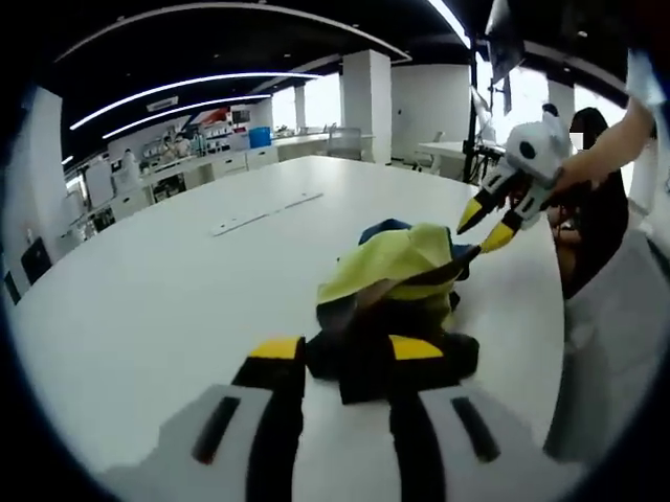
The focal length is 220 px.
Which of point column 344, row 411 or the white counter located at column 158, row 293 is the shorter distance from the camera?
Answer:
point column 344, row 411
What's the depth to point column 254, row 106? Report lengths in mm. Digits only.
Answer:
6107
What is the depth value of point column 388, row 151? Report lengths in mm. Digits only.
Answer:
4584
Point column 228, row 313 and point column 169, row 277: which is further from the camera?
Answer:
point column 169, row 277
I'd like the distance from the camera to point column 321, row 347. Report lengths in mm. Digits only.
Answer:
171
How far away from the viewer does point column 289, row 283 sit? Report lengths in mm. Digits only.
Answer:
273
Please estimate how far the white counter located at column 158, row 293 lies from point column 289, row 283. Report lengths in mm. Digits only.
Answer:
218
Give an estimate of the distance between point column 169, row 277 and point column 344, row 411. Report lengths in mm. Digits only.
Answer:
329
